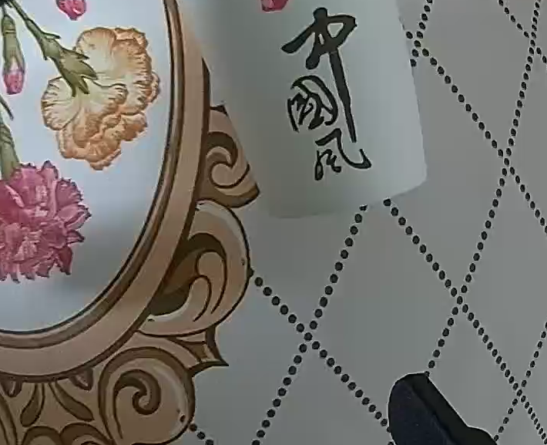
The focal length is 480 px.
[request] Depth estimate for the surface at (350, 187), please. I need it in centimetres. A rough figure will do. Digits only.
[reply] 13
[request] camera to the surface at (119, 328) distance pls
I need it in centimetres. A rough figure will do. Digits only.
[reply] 17
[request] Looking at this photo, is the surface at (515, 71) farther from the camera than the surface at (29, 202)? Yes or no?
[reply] yes
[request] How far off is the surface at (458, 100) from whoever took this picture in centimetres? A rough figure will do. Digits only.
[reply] 19
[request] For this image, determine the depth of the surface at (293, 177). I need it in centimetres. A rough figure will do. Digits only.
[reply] 13
